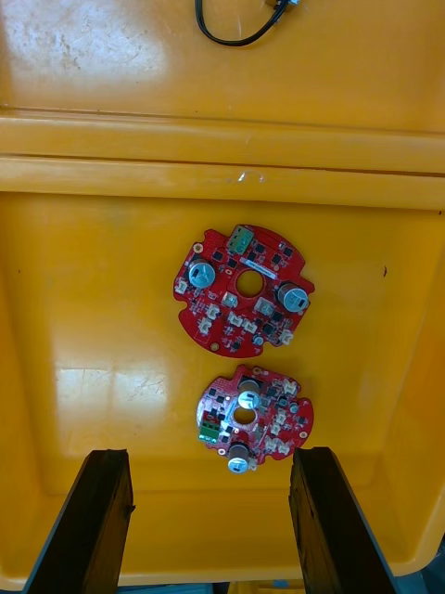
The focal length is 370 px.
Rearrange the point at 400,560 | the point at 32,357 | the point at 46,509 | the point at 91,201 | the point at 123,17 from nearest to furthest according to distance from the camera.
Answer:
the point at 123,17 < the point at 91,201 < the point at 32,357 < the point at 400,560 < the point at 46,509

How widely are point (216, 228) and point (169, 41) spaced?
0.351 feet

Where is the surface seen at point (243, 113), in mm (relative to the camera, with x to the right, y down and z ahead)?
(17, -101, 211)

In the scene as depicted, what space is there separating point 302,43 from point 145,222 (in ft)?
0.445

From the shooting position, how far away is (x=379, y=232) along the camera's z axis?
9.60 inches

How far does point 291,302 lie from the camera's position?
0.768ft

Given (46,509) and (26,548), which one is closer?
(26,548)

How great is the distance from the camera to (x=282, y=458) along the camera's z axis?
29.8 centimetres

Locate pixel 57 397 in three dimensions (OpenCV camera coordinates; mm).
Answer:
(-122, 85, 282)

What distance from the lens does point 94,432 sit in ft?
0.975

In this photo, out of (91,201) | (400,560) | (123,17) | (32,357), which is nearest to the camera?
(123,17)

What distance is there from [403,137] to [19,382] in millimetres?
289

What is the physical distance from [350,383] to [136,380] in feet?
0.558

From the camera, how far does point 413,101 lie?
0.214m

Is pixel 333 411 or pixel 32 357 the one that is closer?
pixel 32 357

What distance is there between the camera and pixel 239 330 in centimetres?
24.9

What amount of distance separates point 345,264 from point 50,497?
31.8cm

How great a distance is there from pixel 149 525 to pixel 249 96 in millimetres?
333

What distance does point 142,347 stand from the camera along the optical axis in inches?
10.52

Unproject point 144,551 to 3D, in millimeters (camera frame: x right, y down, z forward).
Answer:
(-55, 210, 287)

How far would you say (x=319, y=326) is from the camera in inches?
10.59

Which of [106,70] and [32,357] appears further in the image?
[32,357]

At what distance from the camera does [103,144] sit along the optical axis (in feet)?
0.508
